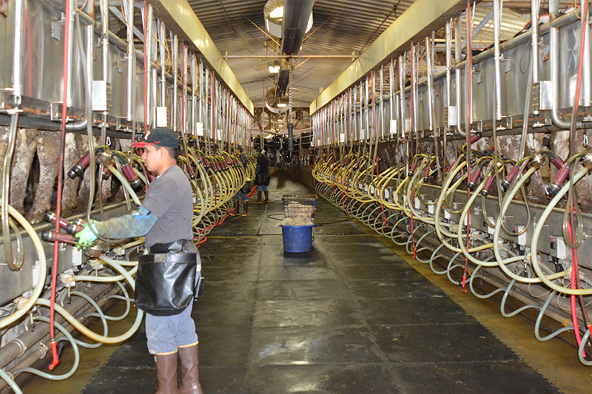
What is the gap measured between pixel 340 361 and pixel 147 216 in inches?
67.4

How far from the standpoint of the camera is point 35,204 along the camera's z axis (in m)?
3.64

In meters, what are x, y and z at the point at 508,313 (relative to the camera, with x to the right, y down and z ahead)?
(1.88, 1.04, 4.29)

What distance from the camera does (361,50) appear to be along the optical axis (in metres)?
11.4

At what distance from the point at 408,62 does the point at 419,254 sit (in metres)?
3.34

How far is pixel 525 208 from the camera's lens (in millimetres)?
4172

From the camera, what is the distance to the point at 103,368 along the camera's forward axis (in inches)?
130

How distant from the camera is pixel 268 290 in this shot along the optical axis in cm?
527

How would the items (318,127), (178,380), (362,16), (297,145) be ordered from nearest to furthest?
1. (178,380)
2. (362,16)
3. (318,127)
4. (297,145)

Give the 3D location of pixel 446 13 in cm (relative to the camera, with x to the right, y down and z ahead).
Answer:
(152, -185, 487)

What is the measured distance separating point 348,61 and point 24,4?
10.5 metres

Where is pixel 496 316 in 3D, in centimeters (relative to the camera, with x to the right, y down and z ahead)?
(179, 107, 430)

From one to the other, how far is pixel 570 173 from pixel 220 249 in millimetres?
5286

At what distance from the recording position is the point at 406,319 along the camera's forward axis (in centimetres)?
425

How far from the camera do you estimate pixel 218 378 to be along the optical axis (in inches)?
124

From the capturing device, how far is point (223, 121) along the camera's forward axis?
10.7 metres

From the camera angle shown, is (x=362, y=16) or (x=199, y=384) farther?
(x=362, y=16)

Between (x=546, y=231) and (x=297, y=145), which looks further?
(x=297, y=145)

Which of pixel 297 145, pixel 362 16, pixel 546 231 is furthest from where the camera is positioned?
pixel 297 145

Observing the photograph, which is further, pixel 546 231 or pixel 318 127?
pixel 318 127

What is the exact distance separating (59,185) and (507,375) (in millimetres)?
2990

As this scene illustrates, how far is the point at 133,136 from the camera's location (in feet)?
13.6

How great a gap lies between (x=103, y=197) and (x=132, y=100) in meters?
1.00
